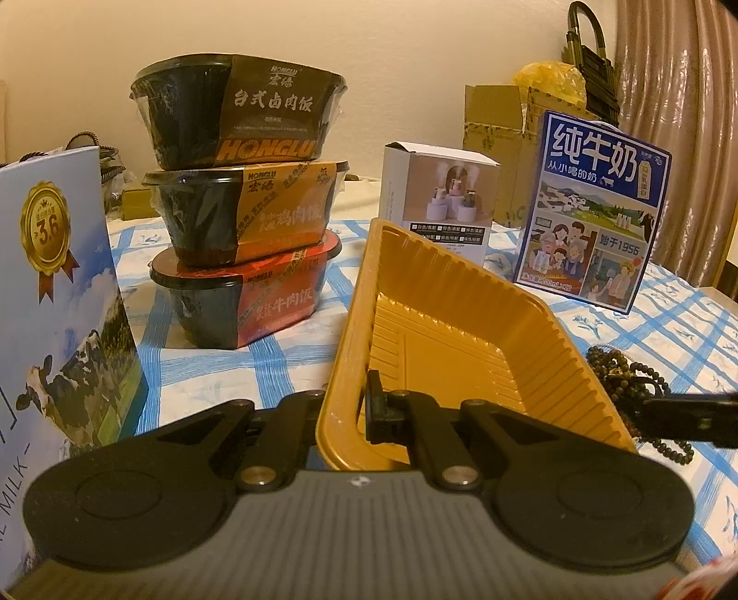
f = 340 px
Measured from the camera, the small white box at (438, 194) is 16.2 inches away.
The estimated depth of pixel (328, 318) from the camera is 14.8 inches.
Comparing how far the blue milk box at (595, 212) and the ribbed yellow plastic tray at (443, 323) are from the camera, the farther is the blue milk box.
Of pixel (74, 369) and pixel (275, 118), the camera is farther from pixel (275, 118).
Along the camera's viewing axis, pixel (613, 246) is 16.6 inches out.
